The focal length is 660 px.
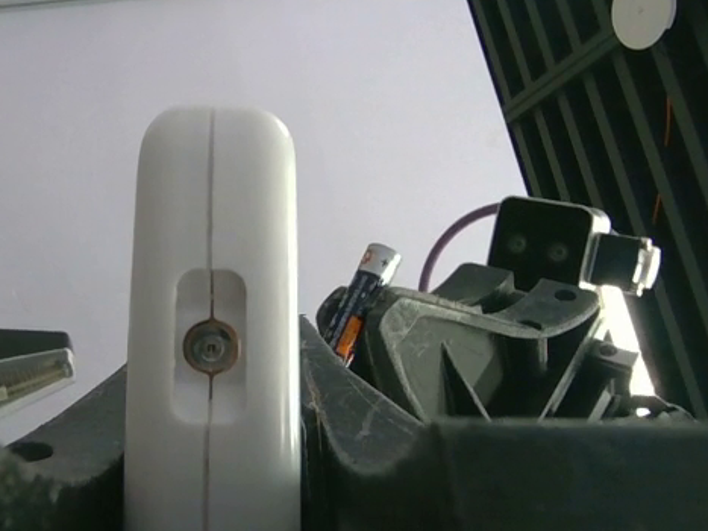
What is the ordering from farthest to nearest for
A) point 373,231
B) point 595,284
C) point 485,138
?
point 485,138, point 373,231, point 595,284

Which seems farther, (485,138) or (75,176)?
(485,138)

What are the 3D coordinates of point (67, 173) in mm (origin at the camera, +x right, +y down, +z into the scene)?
(-393, -126, 846)

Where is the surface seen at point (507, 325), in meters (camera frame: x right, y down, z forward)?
(0.048, 0.019, 0.223)

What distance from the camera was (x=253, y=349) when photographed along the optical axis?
0.068 metres

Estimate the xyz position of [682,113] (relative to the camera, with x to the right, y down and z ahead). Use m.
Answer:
(1.177, -0.558, 2.575)

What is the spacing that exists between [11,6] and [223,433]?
39.57 inches

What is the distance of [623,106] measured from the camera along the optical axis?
2868 millimetres

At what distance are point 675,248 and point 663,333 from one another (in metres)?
0.353

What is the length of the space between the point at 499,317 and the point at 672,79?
2.692m

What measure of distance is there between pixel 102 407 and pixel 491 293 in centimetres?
19.7

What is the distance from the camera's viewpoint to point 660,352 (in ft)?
9.130

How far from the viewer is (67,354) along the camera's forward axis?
1.906 ft

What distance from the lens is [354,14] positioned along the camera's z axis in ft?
3.478

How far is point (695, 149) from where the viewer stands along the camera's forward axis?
2565mm

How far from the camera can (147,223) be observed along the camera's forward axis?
70 mm

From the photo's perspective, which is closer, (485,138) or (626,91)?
(485,138)

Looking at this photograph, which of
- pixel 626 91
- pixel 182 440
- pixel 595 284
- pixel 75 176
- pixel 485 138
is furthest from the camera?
pixel 626 91

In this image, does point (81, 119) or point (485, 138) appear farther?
point (485, 138)

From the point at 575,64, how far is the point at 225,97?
2268 mm

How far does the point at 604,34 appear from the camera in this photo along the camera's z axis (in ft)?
9.068

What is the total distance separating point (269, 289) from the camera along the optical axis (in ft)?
0.230

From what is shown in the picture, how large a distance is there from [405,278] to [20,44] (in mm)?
651
